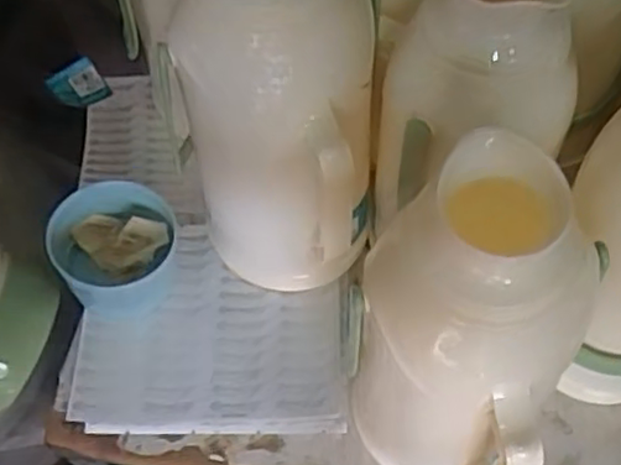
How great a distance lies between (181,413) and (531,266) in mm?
404

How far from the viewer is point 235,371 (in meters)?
0.710

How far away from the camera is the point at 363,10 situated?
1.780ft

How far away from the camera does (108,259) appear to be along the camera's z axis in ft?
2.485

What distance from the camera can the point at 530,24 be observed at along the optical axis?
0.494 m

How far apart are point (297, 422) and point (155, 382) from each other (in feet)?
0.434

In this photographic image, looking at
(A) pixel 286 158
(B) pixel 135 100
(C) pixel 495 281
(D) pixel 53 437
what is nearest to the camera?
(C) pixel 495 281

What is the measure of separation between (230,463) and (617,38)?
1.646 feet

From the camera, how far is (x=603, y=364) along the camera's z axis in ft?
2.002

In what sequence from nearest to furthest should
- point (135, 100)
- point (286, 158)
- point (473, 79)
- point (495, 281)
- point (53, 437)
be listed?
point (495, 281) → point (473, 79) → point (286, 158) → point (53, 437) → point (135, 100)

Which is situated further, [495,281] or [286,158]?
[286,158]

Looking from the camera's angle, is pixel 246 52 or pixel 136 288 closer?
pixel 246 52

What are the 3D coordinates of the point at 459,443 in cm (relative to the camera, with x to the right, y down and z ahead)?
(10.4, 14.7, 53.3)

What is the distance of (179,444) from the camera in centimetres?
70.5

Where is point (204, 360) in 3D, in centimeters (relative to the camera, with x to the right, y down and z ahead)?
(-9.5, 11.7, 71.9)

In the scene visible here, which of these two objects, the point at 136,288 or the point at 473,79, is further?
the point at 136,288

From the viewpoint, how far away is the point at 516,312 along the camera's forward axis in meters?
0.413

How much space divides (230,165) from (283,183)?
0.153ft

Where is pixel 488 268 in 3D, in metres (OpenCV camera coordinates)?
(0.094, 0.019, 0.407)

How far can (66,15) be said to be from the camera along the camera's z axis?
1486 mm

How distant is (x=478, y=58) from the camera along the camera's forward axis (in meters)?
0.511

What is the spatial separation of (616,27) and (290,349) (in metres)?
0.400

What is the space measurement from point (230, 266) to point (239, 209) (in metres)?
0.077
